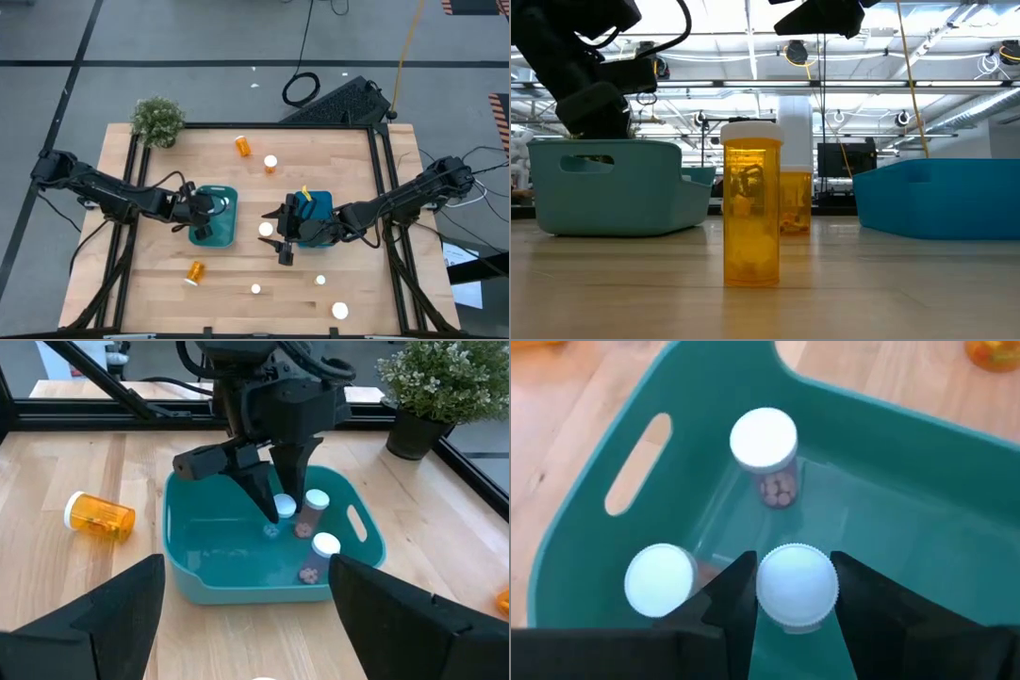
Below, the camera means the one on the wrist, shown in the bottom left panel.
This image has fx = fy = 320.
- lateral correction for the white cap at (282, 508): 5.7 centimetres to the right.
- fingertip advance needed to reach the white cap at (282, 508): 21.0 centimetres.
